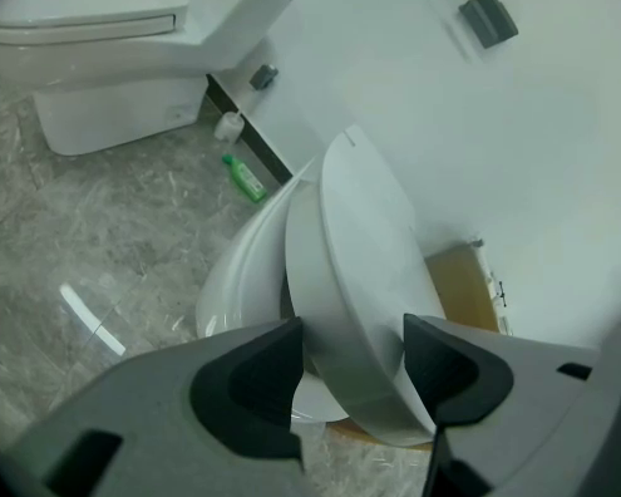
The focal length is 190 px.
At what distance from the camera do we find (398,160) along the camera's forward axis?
0.64 m

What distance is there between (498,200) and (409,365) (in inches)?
35.37

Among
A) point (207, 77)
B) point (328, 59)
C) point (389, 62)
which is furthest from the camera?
point (207, 77)

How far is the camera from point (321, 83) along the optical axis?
1.829 ft

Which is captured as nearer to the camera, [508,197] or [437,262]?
[508,197]

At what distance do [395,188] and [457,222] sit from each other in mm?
404

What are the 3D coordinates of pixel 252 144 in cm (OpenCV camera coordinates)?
(-29.7, -49.1, 84.8)

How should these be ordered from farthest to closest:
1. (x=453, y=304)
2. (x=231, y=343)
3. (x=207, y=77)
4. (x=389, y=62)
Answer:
1. (x=207, y=77)
2. (x=453, y=304)
3. (x=389, y=62)
4. (x=231, y=343)

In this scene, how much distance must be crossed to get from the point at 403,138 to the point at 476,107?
0.970ft

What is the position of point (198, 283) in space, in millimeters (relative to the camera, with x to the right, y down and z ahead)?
(-341, 109, 565)

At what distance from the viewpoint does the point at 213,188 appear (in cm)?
68.8

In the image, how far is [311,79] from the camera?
1.839 ft

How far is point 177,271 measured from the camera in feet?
1.75

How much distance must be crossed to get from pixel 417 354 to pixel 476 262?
866 millimetres

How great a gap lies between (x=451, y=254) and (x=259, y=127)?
3.621 ft

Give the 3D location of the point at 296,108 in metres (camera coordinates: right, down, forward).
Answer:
(-0.078, -0.560, 0.659)

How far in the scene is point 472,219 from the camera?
0.65m

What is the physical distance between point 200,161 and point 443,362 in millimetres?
869

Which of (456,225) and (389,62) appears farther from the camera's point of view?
(456,225)

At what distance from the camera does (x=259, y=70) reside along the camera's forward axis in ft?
1.75

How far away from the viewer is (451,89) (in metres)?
0.39

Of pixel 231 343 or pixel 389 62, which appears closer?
pixel 231 343

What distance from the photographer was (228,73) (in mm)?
646
